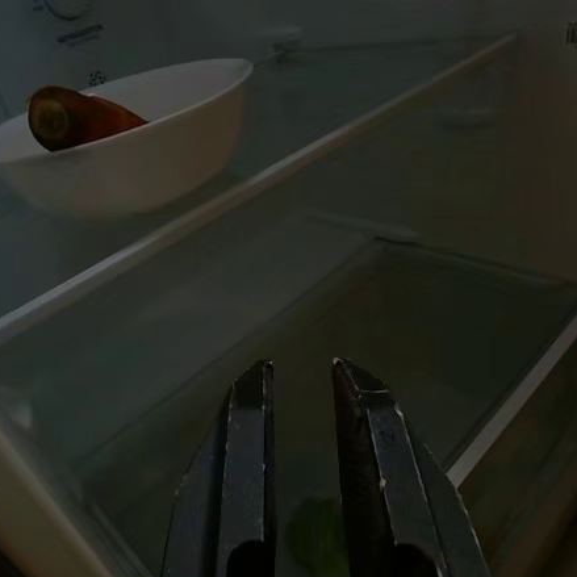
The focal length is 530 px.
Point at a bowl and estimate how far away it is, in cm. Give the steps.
Location: (137, 170)
Opposite edges: (14, 189), (242, 103)
Apparent size = √((242 − 14)² + (189 − 103)²) = 244 px
True size ≈ 12.6 cm
Distance from the camera = focal length × true size / apparent size = 530 × 12.6 / 244 = 27.4 cm
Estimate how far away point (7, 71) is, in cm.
45.2
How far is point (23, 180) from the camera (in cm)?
26.5
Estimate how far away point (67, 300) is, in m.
0.243
